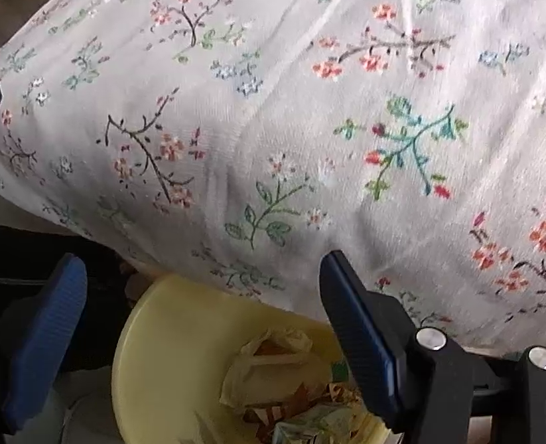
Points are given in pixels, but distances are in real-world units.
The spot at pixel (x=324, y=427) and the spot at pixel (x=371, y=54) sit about 31.6 centimetres from each other.
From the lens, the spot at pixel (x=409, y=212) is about 12.0 centimetres away.
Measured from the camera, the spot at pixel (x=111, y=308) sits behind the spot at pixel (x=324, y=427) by 6.2 centimetres.
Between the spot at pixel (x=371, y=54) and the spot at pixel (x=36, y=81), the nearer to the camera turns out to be the spot at pixel (x=371, y=54).
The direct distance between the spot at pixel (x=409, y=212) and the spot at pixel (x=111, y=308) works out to 36.2 centimetres.
